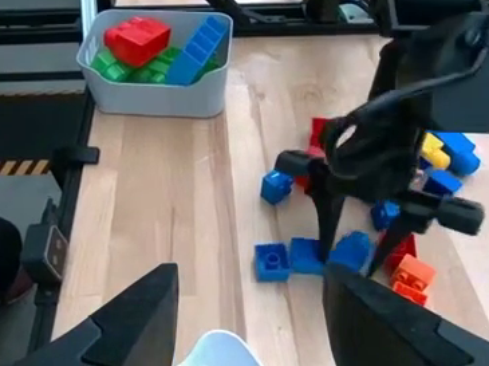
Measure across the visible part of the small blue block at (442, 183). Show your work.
Physical size ≈ 3.7 cm
Edges: (426, 183), (461, 183)
Apparent size = 461 − 426 = 35 px
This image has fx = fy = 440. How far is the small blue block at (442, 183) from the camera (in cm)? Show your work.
Distance = focal length × physical size / apparent size = 440 × 3.7 / 35 = 46.5 cm
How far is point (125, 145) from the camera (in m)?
0.57
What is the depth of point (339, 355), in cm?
9.5
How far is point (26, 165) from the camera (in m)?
1.68
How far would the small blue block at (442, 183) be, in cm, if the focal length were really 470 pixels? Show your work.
Distance = focal length × physical size / apparent size = 470 × 3.7 / 35 = 49.7 cm
